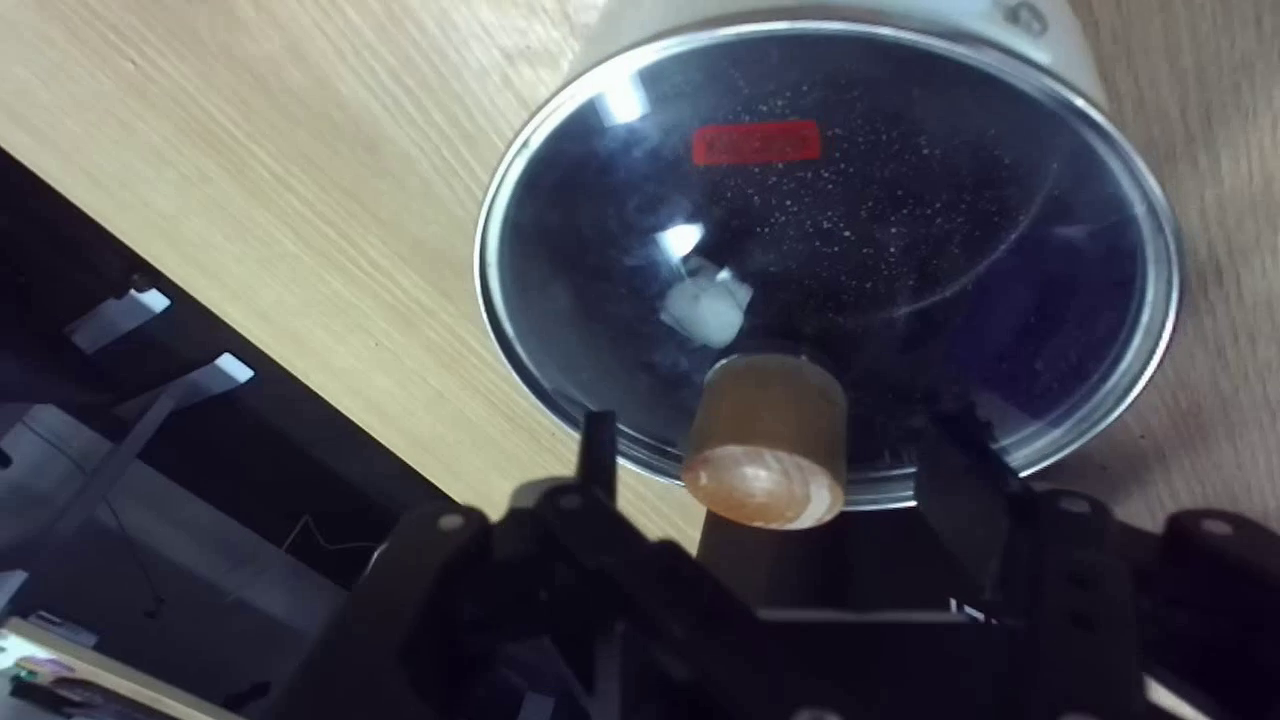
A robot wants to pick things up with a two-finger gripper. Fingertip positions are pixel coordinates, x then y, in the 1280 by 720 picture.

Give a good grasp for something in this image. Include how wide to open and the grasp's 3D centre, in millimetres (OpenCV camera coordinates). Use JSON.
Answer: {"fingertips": [[658, 411], [907, 374]], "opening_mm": 63, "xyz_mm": [32, 7, 179]}

